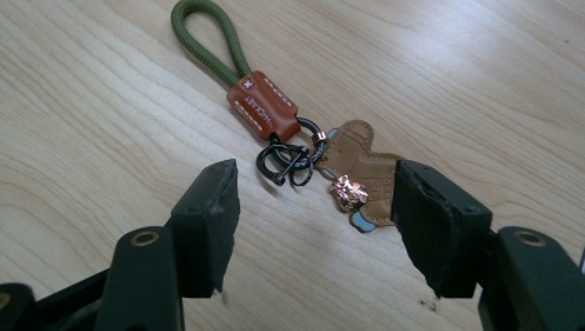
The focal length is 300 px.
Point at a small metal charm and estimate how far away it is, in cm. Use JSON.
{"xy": [349, 195], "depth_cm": 15.1}
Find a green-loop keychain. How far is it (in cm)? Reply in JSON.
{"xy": [360, 168], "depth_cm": 15.3}
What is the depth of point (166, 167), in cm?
14.8
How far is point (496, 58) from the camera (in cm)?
20.0
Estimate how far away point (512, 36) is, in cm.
20.9
